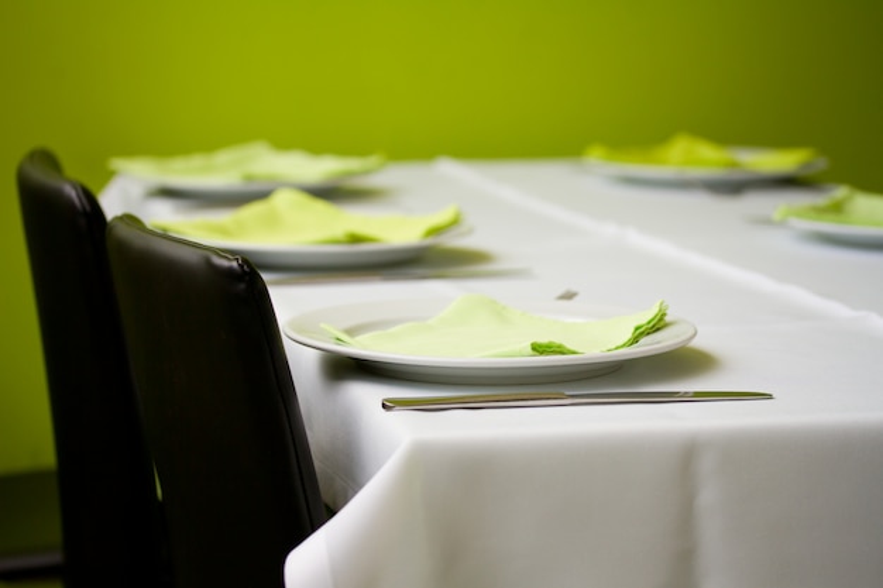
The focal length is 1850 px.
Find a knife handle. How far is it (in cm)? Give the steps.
Pixel: (477, 401)
Endpoints: (381, 405), (570, 398)
Span in pixels = sqrt((570 - 381)^2 + (405 - 398)^2) = 189 px
Actual span: about 11.5 cm
Distance = focal length * actual span / span in pixels = 1850 * 11.5 / 189 = 112.6 cm
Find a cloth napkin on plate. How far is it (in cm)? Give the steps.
Pixel: (505, 333)
Endpoints: (327, 330), (663, 325)
Span in pixels = sqrt((663 - 327)^2 + (330 - 325)^2) = 336 px
Actual span: about 23.1 cm
Distance = focal length * actual span / span in pixels = 1850 * 23.1 / 336 = 127.2 cm
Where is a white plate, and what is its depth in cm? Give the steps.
Pixel: (474, 367)
Endpoints: (285, 333), (689, 341)
Span in pixels = sqrt((689 - 285)^2 + (341 - 333)^2) = 404 px
Actual span: about 26.2 cm
Distance = focal length * actual span / span in pixels = 1850 * 26.2 / 404 = 120.0 cm
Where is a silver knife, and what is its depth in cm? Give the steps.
Pixel: (560, 399)
Endpoints: (382, 402), (772, 396)
Span in pixels = sqrt((772 - 382)^2 + (402 - 396)^2) = 390 px
Actual span: about 23.7 cm
Distance = focal length * actual span / span in pixels = 1850 * 23.7 / 390 = 112.4 cm
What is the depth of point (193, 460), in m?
1.241
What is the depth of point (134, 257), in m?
1.255
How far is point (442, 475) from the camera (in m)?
1.073
